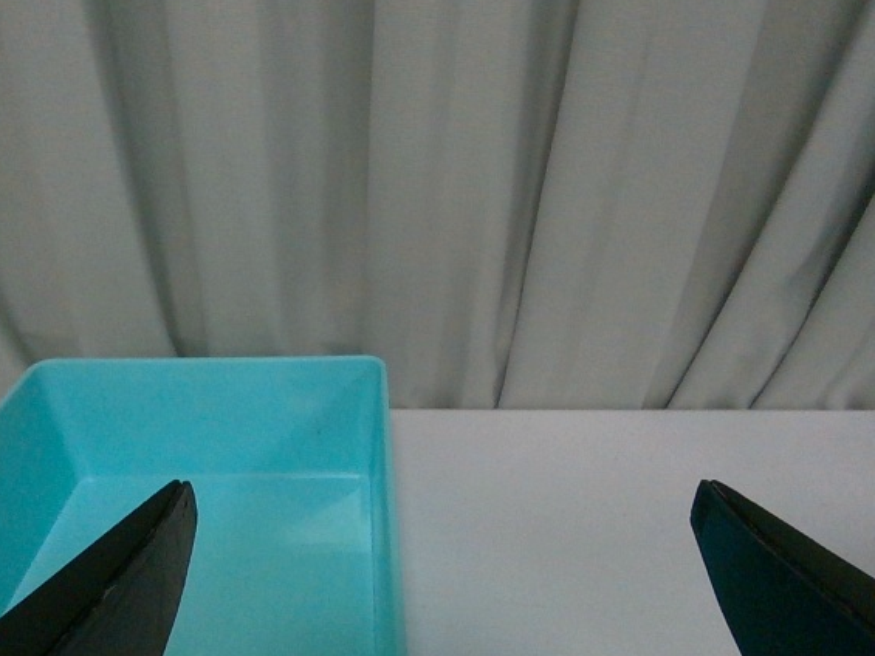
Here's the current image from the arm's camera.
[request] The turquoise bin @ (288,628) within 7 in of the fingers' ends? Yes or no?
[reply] No.
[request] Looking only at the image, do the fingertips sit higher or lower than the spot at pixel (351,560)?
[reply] Higher.
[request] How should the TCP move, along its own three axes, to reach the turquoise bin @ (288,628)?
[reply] 2.4 in left, 9.8 in down, 6.0 in forward.
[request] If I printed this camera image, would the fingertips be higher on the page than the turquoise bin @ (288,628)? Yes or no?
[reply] Yes.
